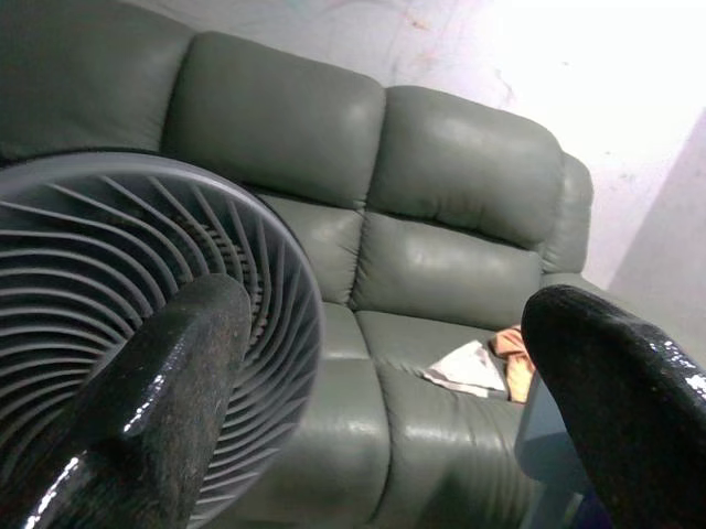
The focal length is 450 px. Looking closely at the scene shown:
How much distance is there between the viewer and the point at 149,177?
0.795 ft

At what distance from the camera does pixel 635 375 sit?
66 millimetres

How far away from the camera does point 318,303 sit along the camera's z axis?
0.314m

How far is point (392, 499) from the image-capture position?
2.216ft

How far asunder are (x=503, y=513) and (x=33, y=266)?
2.383 feet

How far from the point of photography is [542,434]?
62.7 centimetres

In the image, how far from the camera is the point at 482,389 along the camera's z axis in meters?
0.868

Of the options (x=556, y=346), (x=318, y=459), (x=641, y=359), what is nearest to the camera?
(x=641, y=359)

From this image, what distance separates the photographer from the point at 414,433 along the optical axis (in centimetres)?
70.4

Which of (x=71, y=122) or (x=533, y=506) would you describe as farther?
(x=71, y=122)

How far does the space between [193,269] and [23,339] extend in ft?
0.294

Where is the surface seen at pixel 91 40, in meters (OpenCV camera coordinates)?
(-0.537, -0.448, 0.889)

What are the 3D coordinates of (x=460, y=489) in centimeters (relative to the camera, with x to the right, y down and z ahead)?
(16.0, 35.4, 68.8)

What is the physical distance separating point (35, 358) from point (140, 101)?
0.868m

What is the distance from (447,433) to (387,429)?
99mm

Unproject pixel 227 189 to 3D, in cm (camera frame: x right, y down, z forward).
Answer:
(-7.7, -4.4, 26.4)

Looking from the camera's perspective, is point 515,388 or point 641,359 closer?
point 641,359

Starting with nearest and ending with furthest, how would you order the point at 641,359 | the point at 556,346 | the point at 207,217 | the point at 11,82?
the point at 641,359, the point at 556,346, the point at 207,217, the point at 11,82

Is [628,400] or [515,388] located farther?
[515,388]

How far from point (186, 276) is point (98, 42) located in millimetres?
885

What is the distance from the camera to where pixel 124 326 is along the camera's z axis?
0.237 meters

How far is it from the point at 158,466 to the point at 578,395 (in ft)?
0.233

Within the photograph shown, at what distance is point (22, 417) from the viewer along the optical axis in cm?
22.0
